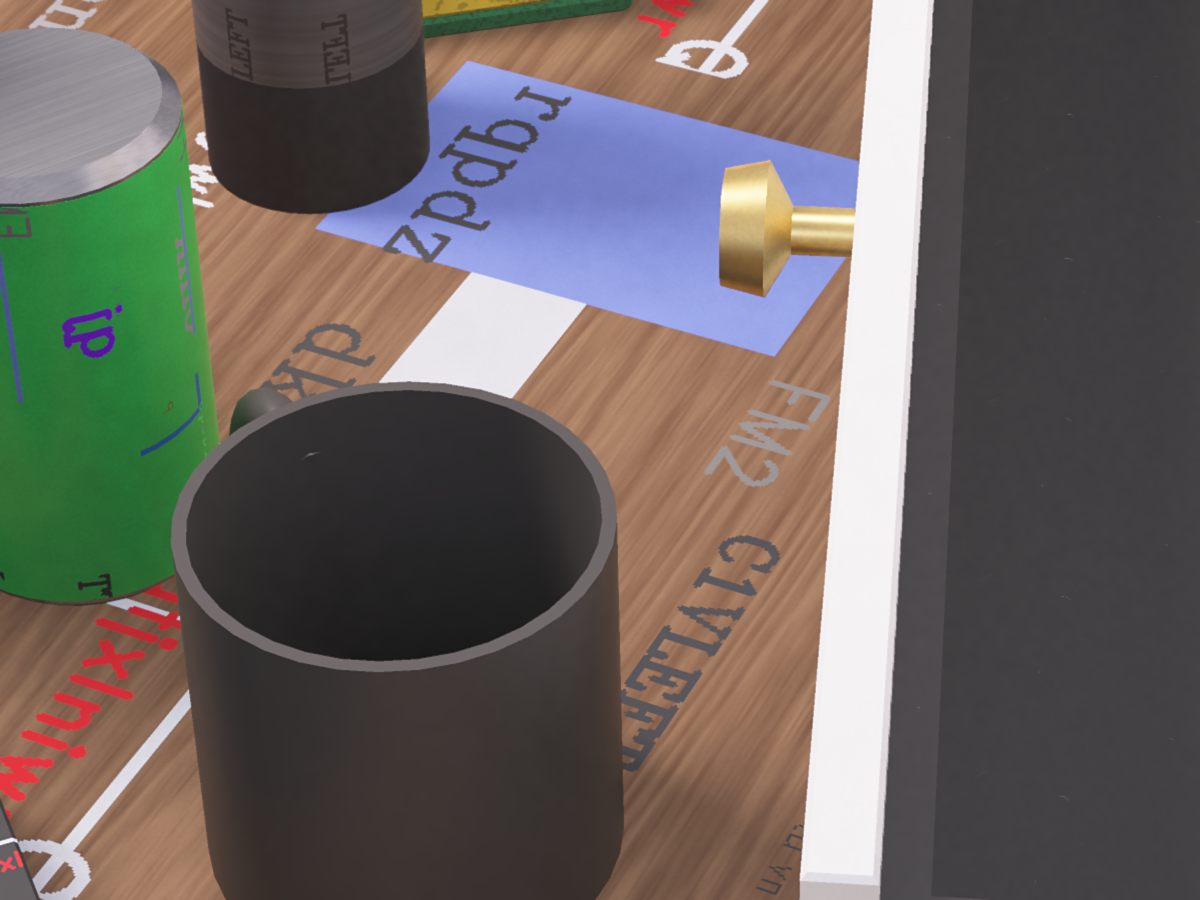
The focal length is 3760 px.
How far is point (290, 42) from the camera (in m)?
0.959
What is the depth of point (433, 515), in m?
0.816
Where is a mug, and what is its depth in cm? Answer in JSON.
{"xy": [396, 576], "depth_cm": 82.7}
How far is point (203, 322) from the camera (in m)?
0.857
